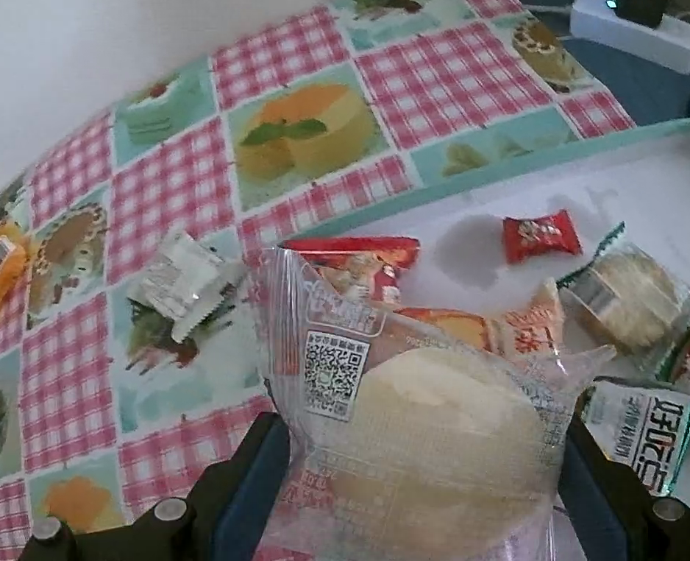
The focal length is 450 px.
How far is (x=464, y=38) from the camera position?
341mm

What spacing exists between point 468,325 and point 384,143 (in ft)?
0.573

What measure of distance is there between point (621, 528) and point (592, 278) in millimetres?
168

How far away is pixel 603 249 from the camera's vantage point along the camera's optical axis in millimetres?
213

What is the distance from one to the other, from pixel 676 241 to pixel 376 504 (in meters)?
0.238

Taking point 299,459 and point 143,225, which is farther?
point 143,225

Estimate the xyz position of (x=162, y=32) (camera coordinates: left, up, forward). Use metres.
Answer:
(0.201, 0.258, 0.397)

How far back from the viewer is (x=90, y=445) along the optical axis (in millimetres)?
272

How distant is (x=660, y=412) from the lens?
15.0 cm

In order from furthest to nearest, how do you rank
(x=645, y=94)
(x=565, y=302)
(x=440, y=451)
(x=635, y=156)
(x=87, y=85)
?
(x=87, y=85) > (x=645, y=94) > (x=635, y=156) > (x=565, y=302) > (x=440, y=451)

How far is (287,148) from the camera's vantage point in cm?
33.3

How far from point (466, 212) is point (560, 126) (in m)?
0.102

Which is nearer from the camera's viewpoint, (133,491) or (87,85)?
(133,491)

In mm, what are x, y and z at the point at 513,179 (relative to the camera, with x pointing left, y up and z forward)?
(-98, 61, 250)

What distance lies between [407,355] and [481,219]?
0.178 metres

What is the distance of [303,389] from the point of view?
105 mm

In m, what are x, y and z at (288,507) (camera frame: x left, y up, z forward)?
(0.016, -0.057, 0.103)

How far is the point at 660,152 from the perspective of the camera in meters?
0.241

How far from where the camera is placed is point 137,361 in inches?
11.36

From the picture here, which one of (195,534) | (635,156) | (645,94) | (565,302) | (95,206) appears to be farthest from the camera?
(95,206)

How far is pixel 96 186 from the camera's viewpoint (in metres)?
0.389

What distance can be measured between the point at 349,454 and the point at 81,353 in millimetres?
298
